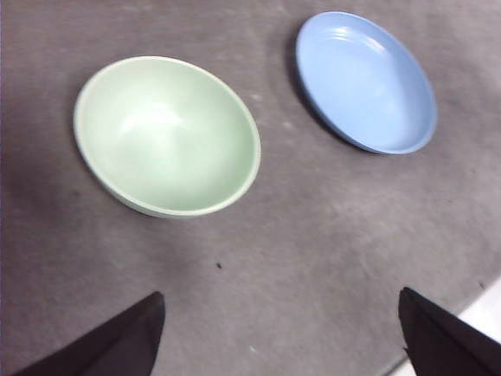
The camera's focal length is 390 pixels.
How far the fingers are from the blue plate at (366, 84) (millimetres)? around 446 mm
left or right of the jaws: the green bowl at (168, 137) left
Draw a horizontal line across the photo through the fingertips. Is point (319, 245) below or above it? above
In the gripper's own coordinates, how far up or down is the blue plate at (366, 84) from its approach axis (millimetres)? up by 41 mm
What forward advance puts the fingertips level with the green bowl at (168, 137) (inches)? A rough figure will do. around 10 in
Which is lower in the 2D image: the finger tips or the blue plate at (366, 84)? the finger tips
